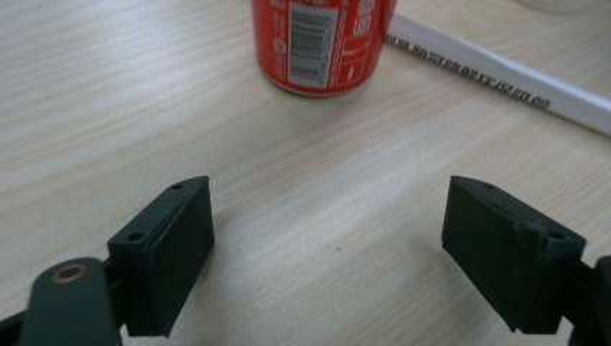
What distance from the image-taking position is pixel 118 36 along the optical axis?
0.491ft

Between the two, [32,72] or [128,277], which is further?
[32,72]

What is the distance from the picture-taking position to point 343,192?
117mm

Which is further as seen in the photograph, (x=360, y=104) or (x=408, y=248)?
(x=360, y=104)

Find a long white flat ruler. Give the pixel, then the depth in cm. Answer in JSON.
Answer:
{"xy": [506, 75], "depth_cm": 14.2}

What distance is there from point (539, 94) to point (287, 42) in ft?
0.382

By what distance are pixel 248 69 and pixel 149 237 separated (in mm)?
103

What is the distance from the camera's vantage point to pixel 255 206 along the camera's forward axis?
112 mm

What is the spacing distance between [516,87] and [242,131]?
125 millimetres

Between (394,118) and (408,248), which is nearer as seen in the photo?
(408,248)

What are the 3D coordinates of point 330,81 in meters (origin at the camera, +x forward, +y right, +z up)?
(0.126, 0.010, 0.037)

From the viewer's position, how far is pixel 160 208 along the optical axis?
0.071 meters

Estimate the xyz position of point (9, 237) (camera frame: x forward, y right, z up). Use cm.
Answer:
(10.2, -9.7, -2.1)

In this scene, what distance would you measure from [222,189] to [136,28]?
10.2 cm

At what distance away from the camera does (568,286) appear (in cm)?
6.1

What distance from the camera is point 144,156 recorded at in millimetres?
119

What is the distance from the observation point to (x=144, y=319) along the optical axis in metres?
0.063

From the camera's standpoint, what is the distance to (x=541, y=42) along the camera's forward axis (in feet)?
0.549
